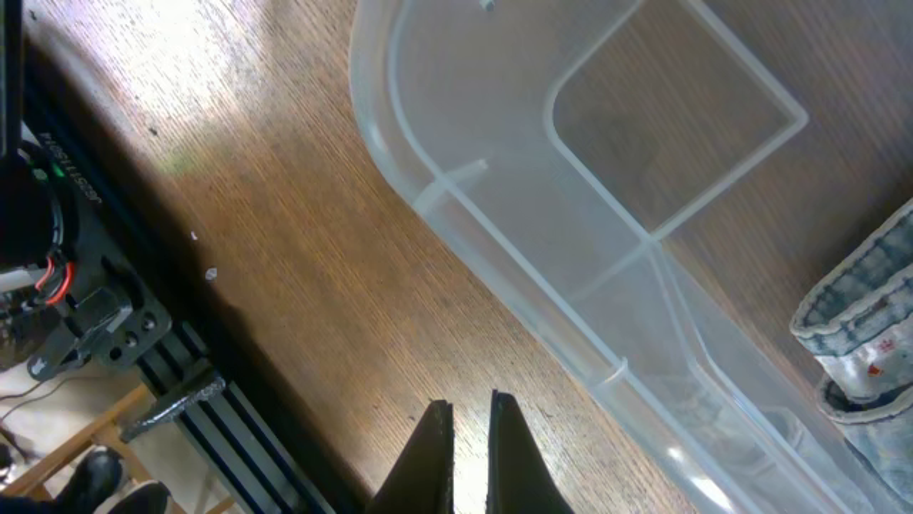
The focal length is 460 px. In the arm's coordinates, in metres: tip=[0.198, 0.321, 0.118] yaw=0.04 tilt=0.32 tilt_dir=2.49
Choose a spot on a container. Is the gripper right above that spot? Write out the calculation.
Container: at (562, 130)
Where the gripper would land: (522, 270)
Error right in the picture ≈ 0.015 m
Error up in the picture ≈ 0.063 m
Picture right, in the arm's axes = (cos(yaw), sin(yaw)) = (cos(0.04), sin(0.04)) = (0.999, 0.040)
Picture up, in the arm's axes = (-sin(yaw), cos(yaw)) = (-0.040, 0.999)
Move = error right × picture right + error up × picture up = 0.015 × (0.999, 0.040) + 0.063 × (-0.040, 0.999) = (0.012, 0.064) m
Target = tip + move = (0.198, 0.321) + (0.012, 0.064) = (0.210, 0.385) m
Distance to move = √(0.012² + 0.064²) = 0.065 m
Lined up (within 0.02 m)? 0.065 ≥ 0.02, so no
